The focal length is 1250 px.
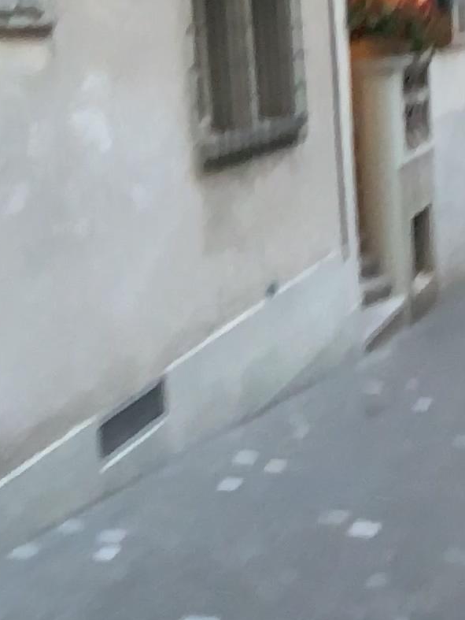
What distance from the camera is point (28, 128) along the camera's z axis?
467 cm

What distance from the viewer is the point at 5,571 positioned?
4439mm

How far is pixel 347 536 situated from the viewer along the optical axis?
16.0ft

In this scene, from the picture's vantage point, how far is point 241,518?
5.08m
